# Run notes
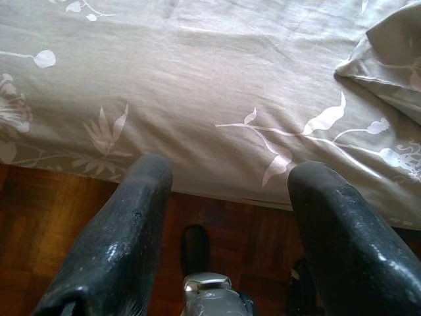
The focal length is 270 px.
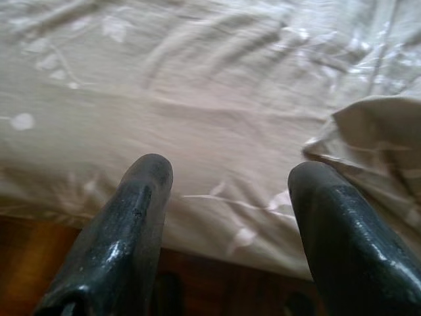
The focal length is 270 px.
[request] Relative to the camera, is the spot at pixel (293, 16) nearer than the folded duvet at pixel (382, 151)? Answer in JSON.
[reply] {"estimate": false}
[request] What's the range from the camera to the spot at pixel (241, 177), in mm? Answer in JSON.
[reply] {"estimate_mm": 302}
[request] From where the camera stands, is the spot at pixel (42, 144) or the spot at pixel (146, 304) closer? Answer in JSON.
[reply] {"estimate": "spot at pixel (146, 304)"}
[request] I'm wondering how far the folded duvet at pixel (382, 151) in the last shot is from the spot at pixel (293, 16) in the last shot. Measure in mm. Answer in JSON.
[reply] {"estimate_mm": 208}
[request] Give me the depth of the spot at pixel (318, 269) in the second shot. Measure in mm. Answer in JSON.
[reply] {"estimate_mm": 77}
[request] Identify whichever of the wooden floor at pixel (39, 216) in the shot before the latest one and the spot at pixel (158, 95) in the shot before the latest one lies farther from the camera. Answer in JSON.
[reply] {"estimate": "wooden floor at pixel (39, 216) in the shot before the latest one"}
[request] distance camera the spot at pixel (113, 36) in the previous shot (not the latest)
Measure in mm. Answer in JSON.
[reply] {"estimate_mm": 278}
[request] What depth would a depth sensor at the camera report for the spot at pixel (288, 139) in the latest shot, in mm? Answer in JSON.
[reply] {"estimate_mm": 316}
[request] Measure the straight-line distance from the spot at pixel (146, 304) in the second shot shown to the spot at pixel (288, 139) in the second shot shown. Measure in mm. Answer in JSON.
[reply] {"estimate_mm": 275}
